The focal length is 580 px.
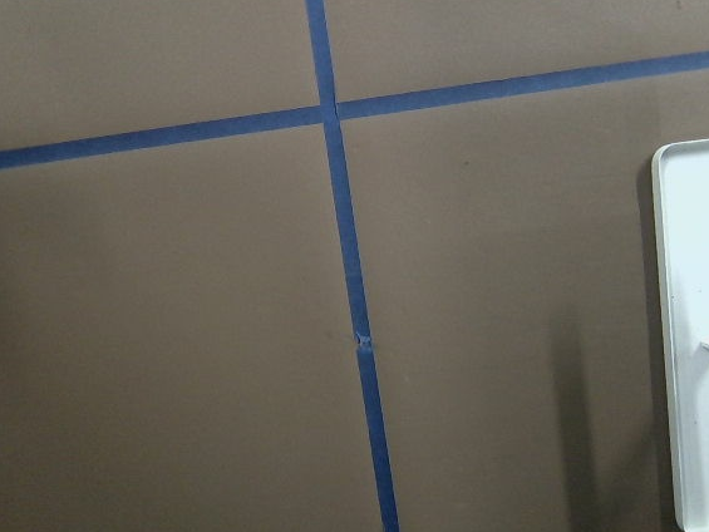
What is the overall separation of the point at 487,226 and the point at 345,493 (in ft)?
0.602

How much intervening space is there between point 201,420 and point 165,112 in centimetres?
18.2

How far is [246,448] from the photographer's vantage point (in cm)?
35.4

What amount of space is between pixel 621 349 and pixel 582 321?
0.030 metres

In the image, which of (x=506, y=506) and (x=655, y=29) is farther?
(x=506, y=506)

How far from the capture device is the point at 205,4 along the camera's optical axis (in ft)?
1.072

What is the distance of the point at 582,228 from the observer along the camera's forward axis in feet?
1.125

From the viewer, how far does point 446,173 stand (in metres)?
0.339

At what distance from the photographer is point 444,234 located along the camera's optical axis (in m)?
0.342

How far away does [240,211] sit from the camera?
1.112 ft

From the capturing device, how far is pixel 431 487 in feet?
1.174

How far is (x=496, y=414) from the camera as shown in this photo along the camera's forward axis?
1.160 feet

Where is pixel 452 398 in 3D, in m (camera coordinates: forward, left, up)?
(0.352, -0.059, -0.080)

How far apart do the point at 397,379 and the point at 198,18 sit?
9.33 inches

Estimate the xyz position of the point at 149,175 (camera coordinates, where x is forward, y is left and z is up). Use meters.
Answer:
(0.336, 0.117, 0.052)

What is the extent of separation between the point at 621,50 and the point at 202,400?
0.319 meters

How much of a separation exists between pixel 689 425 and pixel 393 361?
18.7cm

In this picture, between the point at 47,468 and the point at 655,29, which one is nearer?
the point at 655,29

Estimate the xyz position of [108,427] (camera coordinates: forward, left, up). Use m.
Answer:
(0.351, 0.147, -0.097)

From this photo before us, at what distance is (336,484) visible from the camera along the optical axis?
1.171ft
